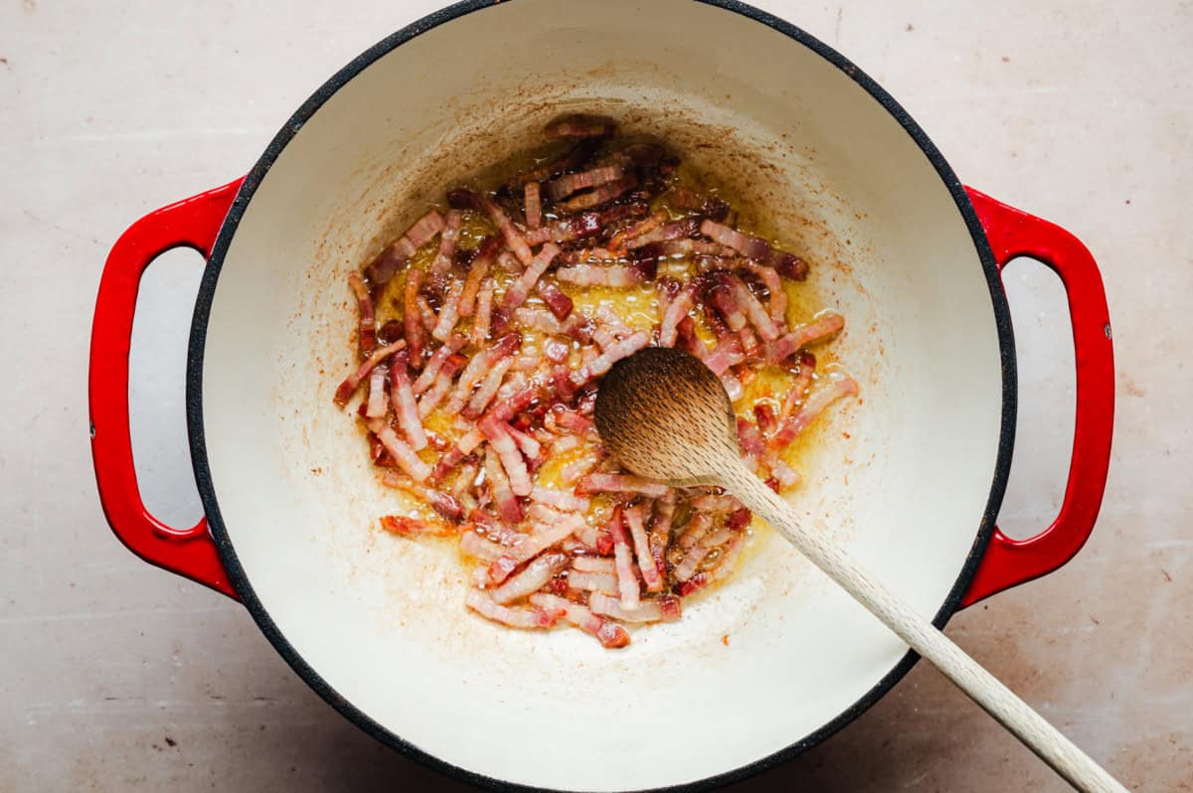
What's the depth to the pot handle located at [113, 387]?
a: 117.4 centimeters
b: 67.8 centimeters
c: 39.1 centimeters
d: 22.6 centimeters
c
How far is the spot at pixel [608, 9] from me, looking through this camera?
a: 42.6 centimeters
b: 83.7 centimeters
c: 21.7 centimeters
a
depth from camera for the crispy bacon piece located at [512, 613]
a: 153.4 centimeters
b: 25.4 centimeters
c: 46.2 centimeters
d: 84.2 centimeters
c
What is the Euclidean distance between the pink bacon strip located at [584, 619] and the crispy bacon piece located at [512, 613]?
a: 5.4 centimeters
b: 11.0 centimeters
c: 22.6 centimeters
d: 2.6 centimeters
d
